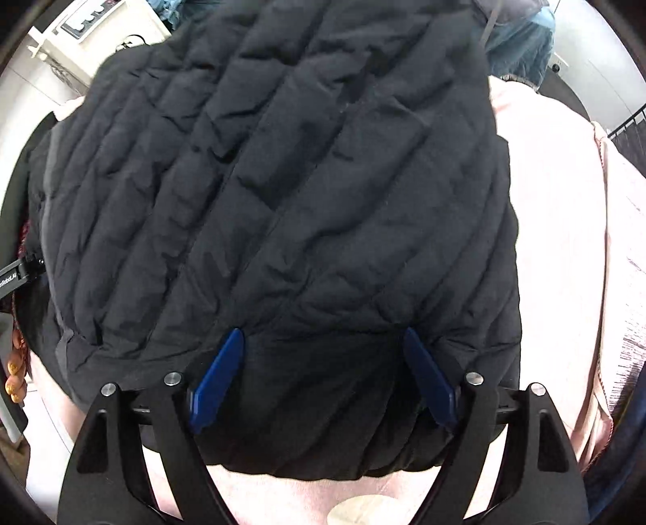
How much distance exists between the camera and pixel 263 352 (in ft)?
0.34

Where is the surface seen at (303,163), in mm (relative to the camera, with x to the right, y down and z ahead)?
(-8, -41, 97)

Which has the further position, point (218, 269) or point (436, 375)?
point (218, 269)

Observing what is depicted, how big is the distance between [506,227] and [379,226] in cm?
6.6

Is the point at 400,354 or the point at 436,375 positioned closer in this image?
the point at 436,375

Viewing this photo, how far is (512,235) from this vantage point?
0.306ft

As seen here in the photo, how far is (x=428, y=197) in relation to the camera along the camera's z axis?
9.0cm

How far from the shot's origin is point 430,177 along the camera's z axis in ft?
0.29

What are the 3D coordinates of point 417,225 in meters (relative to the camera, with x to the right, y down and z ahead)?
(0.037, -0.015, 0.091)

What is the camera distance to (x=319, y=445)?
0.10 meters

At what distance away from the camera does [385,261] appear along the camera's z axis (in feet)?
0.30

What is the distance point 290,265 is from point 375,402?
0.07m

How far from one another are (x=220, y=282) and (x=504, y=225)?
0.443ft

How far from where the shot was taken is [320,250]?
0.10 metres

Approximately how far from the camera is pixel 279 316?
0.10m

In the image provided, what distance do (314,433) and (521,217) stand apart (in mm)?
338
